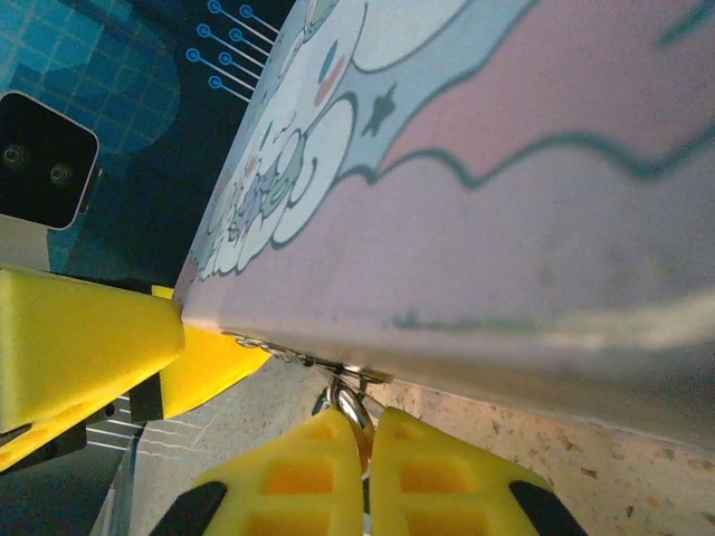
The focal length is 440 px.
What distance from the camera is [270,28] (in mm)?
636

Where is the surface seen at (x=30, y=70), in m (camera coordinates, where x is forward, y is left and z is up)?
(0.532, 0.403, 0.248)

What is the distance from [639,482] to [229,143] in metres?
0.648

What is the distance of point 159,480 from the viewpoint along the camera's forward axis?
39.3 cm

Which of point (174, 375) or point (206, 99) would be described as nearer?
point (174, 375)

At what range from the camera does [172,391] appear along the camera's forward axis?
0.599 ft

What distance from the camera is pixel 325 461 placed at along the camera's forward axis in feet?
0.233

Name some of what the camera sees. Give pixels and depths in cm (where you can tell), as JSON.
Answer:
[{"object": "fine chain", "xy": [270, 347]}, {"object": "tiny padlock", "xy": [355, 405], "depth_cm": 8.9}]

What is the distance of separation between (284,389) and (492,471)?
17.4cm

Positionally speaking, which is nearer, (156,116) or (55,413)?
(55,413)

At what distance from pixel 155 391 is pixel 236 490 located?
0.142m

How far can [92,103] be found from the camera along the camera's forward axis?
0.561m

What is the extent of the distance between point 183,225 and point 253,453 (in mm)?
608

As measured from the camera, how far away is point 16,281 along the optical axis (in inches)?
3.66

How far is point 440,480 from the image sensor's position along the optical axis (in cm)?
7.1

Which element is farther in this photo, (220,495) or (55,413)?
(55,413)

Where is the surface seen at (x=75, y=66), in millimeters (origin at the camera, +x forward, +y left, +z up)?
(549, 360, 262)

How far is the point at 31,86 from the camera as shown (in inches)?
21.04
